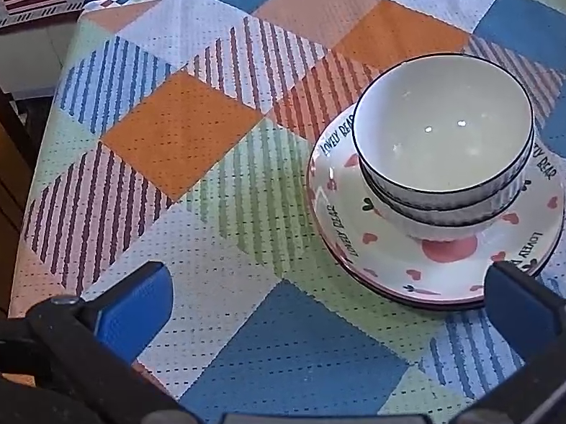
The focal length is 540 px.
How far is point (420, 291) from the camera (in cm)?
35.0
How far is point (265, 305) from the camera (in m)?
0.387
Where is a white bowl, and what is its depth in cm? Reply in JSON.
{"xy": [442, 132], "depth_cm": 33.3}
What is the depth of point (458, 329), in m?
0.369
